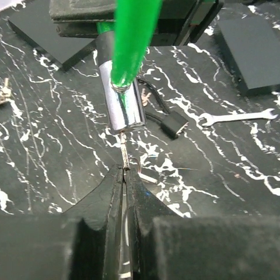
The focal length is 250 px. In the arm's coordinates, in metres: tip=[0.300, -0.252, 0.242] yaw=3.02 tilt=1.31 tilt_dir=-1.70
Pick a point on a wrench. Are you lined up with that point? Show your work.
Wrench: at (237, 118)
Going straight down, the gripper lands at: (122, 222)
Error right in the picture ≈ 0.194 m
Error up in the picture ≈ 0.170 m
Picture right, in the arm's axes = (cos(yaw), sin(yaw)) = (cos(3.02), sin(3.02)) = (-0.993, 0.121)
Picture up, in the arm's axes = (-sin(yaw), cos(yaw)) = (-0.121, -0.993)
Move = error right * picture right + error up * picture up = 0.194 * (-0.993, 0.121) + 0.170 * (-0.121, -0.993) = (-0.213, -0.145) m
Goal = tip + move = (0.300, -0.252) + (-0.213, -0.145) = (0.087, -0.397) m
Distance to move = sqrt((-0.213)^2 + (-0.145)^2) = 0.258 m
Lined up (within 0.02 m)? 0.258 >= 0.02, so no
